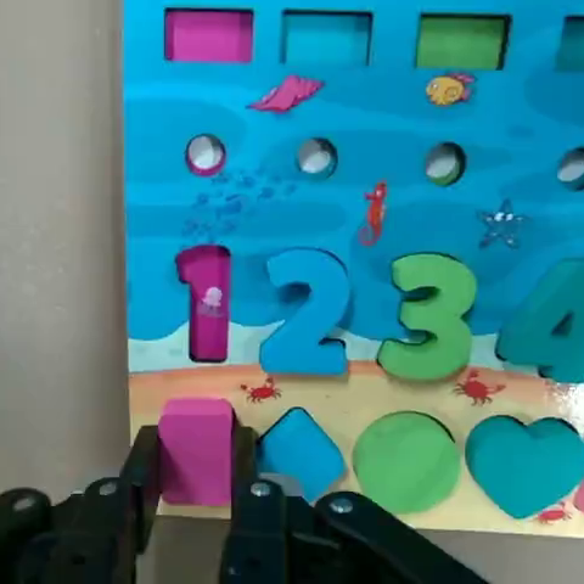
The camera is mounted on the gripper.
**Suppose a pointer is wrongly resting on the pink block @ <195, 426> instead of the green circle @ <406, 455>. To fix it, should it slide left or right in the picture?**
right

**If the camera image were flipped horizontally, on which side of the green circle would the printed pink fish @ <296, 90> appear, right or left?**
right

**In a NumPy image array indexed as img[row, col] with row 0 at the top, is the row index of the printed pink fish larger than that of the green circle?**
no

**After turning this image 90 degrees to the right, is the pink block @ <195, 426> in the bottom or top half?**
top

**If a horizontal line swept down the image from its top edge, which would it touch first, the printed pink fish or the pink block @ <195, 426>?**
the printed pink fish

